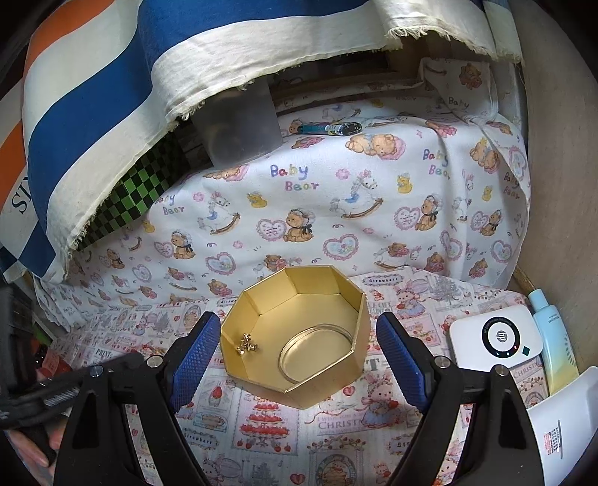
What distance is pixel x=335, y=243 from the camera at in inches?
9.0

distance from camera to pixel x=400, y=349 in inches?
3.2

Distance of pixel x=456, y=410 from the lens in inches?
1.7

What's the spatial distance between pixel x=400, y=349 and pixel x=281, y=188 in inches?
6.0

